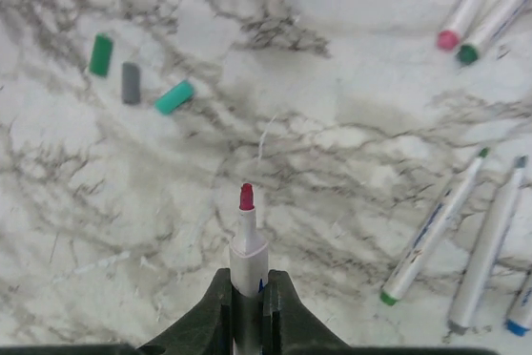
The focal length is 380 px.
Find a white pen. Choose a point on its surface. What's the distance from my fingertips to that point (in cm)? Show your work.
Where the fingertips would meet: at (254, 277), depth ~ 14.9 cm
White pen: at (500, 217), depth ~ 22.1 cm
Forward = object depth - fingertip depth = 22.1 - 14.9 = 7.2 cm
Right of the fingertips ~ 14.3 cm
Down from the fingertips ~ -2.6 cm
Straight-line distance = sqrt(forward**2 + right**2 + down**2) = sqrt(7.2**2 + 14.3**2 + (-2.6)**2) = 16.2 cm
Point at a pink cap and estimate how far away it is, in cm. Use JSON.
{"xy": [448, 38], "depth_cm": 22.2}
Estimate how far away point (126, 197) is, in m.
0.309
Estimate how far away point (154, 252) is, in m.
0.304
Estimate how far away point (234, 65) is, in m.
0.272
